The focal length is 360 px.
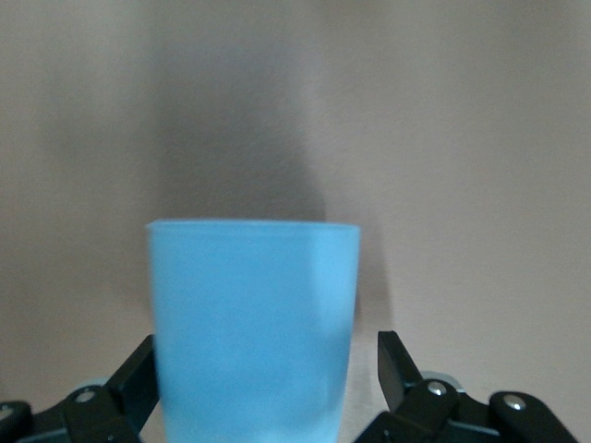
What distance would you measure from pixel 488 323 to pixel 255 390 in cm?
12.5

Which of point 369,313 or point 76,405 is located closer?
point 76,405

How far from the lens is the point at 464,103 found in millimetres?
188

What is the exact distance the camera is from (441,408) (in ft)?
0.338

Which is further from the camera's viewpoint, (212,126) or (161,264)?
(212,126)

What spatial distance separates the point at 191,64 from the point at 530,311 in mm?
219

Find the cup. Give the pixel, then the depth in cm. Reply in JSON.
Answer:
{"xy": [252, 324], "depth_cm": 12.1}

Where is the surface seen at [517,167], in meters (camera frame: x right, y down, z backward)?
(0.115, -0.029, -0.185)

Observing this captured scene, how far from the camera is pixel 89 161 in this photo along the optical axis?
7.23 inches

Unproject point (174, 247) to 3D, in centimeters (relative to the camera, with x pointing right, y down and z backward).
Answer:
(-4.3, 0.9, -12.4)

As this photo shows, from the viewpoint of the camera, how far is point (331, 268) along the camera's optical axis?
0.135 m

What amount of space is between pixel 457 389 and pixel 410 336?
6.5 cm

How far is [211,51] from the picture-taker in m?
0.190

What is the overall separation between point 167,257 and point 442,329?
0.450 ft

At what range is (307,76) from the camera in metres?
0.189

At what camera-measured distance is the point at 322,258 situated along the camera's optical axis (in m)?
0.130

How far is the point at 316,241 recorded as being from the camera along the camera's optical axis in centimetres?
12.6

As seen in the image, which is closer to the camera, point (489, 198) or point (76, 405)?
point (76, 405)
